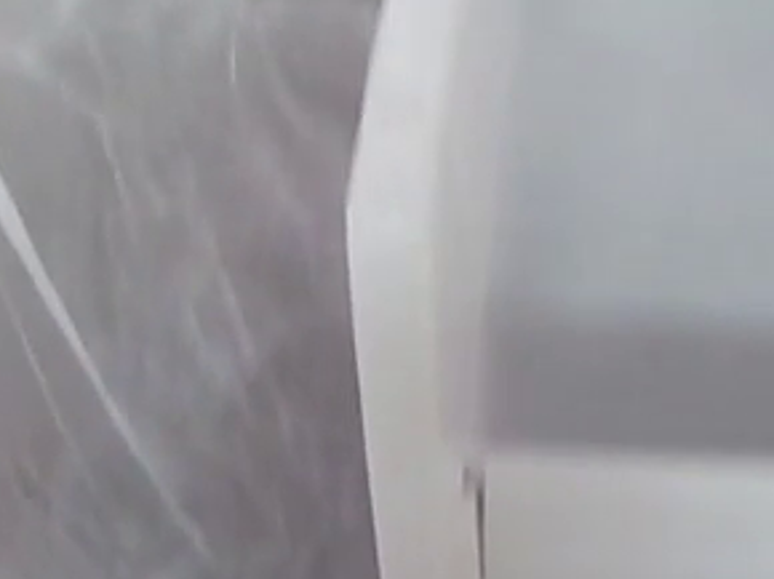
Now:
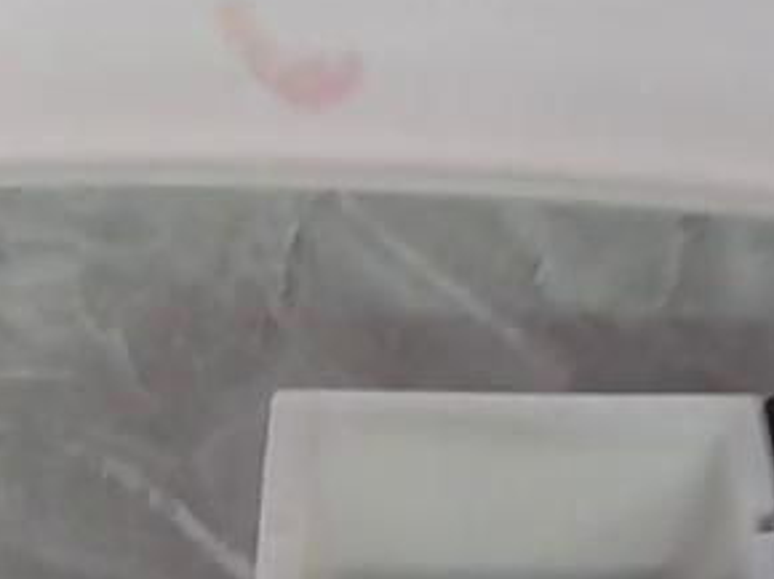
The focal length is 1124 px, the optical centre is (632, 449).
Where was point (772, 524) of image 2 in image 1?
out of view
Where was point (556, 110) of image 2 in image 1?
out of view
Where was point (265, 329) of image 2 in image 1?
out of view
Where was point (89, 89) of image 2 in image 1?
out of view
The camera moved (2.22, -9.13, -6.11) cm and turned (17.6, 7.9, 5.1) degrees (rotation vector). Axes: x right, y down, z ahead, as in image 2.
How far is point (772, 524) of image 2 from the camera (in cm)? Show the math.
Match in image 1: out of view, so can't triangulate
Depth ≈ 26.2 cm
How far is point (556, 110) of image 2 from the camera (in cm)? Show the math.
Match in image 1: out of view, so can't triangulate
Depth ≈ 40.7 cm
